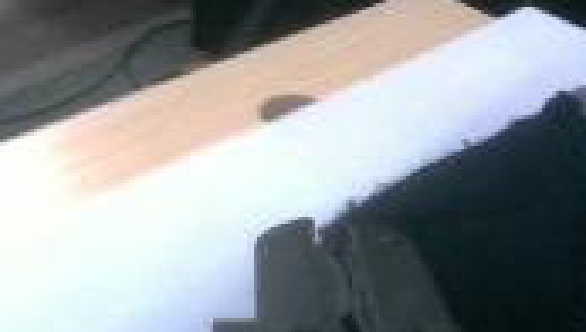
[request] Which is further into the scene, point x=154, y=35 or point x=506, y=69?
[reply] Looks like point x=154, y=35.
[request] Which is further into the scene, point x=343, y=103 or point x=306, y=259?
[reply] Looks like point x=343, y=103.
[request] Which is further into the scene, point x=404, y=289 or point x=428, y=86?
[reply] Looks like point x=428, y=86.
[request] Camera-to-point x=140, y=22 range? Roughly is fine.
[reply] That's 202cm.
[request] Measure the straight-line distance from point x=506, y=69 to point x=404, y=289. Roughly is fine.
[reply] approx 48cm
[request] Please compute the straight-line distance between point x=428, y=86 and point x=306, y=259. Roughly is fine.
[reply] The distance is about 42cm.
